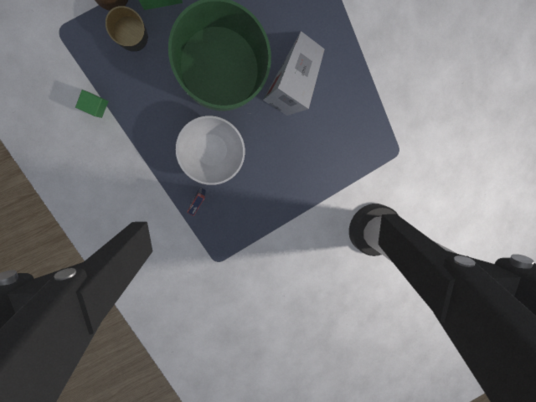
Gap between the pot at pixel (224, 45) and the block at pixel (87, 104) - 9.7cm
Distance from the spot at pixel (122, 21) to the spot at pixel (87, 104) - 11.4cm
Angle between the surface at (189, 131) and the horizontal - 67°
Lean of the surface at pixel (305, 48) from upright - 48°
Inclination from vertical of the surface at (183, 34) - 4°
